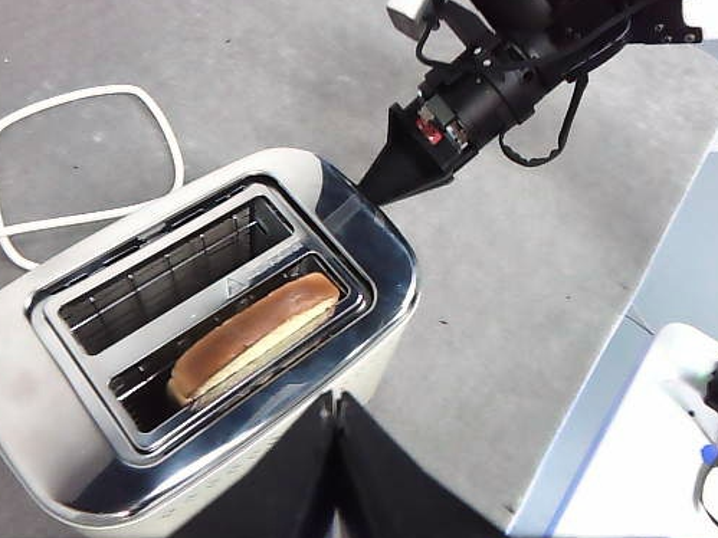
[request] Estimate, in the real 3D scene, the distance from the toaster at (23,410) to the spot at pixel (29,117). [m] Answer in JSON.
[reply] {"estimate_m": 0.414}
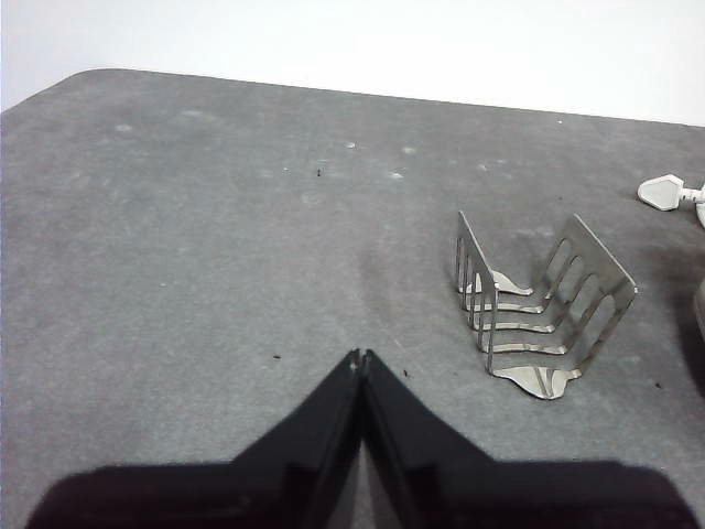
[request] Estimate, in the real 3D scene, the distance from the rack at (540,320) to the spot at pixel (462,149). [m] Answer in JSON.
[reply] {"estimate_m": 0.292}
